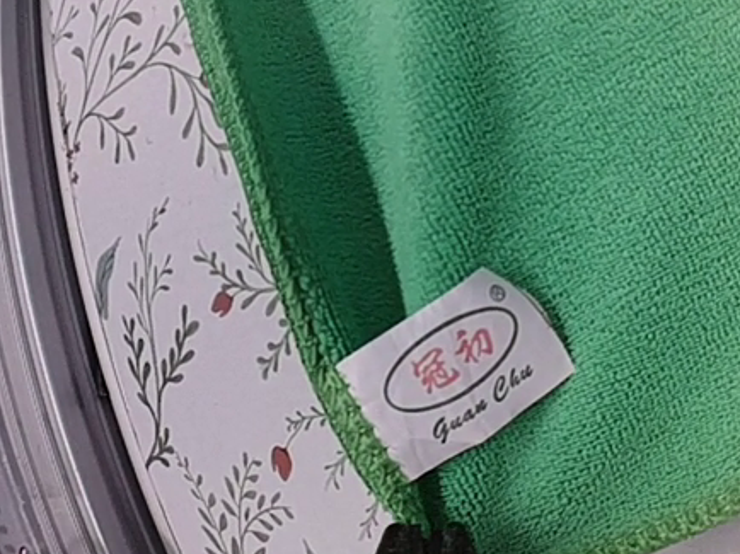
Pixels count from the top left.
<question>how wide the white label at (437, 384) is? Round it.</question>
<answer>Around 3 centimeters</answer>
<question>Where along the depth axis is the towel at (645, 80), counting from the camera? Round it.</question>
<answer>Around 10 centimeters</answer>
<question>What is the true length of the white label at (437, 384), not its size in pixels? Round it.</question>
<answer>Around 4 centimeters</answer>
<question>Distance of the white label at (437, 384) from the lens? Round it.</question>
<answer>Around 11 centimeters</answer>
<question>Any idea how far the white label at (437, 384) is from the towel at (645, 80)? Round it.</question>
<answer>Around 7 centimeters</answer>
